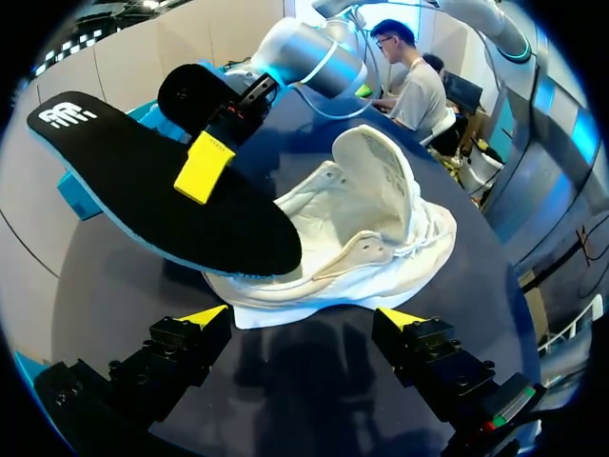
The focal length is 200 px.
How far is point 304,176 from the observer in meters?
0.331

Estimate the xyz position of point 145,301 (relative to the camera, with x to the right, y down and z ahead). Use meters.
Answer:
(-0.212, 0.091, 0.197)

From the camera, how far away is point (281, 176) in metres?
0.333

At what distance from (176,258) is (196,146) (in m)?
0.068

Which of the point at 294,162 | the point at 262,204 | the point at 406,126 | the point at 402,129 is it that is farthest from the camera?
the point at 406,126

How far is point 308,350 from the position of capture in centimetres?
17.6

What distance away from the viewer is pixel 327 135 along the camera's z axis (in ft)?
1.395

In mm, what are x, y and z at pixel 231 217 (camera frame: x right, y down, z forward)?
(-42, -9, 112)

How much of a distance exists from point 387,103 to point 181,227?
1294 millimetres

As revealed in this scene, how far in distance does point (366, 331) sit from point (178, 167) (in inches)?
8.57

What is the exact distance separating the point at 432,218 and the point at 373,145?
4.48 inches

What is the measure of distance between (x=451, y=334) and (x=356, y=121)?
561mm

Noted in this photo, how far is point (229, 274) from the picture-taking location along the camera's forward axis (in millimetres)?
95

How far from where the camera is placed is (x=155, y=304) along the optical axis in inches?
7.74

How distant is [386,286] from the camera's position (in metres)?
0.163

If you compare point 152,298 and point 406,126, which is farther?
point 406,126

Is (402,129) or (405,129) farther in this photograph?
(405,129)

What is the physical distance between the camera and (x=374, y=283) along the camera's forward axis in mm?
157

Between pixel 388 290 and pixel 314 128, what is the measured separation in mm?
424

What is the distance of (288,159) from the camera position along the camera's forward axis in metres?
0.364

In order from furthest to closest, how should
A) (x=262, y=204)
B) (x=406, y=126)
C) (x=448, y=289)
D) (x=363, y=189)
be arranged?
(x=406, y=126) > (x=448, y=289) > (x=363, y=189) > (x=262, y=204)

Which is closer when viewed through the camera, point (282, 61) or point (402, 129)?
point (282, 61)

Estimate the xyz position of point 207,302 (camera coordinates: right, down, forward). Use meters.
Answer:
(-0.109, 0.080, 0.205)
